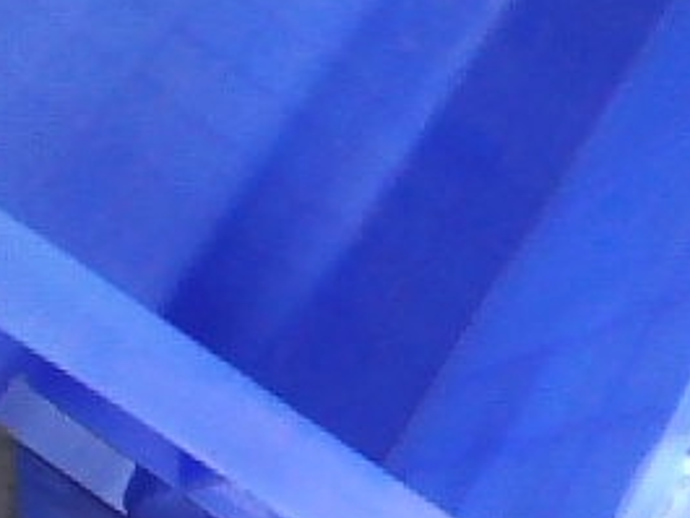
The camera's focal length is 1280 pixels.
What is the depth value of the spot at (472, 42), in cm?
roughly 43.2 cm

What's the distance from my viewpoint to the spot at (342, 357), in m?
roughly 0.390 m

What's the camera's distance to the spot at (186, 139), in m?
roughly 0.398 m

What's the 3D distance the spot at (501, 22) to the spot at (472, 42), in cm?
roughly 1.4 cm

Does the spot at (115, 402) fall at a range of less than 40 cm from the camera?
yes

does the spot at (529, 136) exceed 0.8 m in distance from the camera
no

